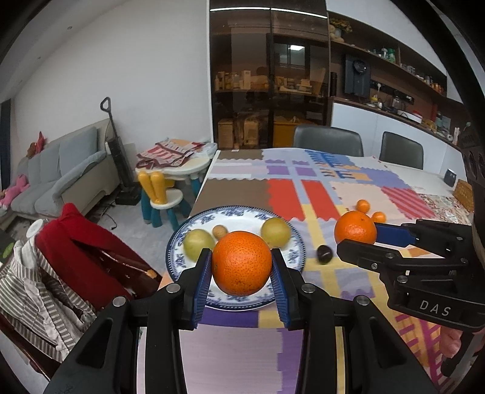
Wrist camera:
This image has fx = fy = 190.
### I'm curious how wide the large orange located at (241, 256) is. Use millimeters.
My estimate is 34mm.

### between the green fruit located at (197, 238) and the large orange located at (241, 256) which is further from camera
The green fruit is deeper.

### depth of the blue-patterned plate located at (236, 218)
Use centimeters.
35.7cm, roughly.

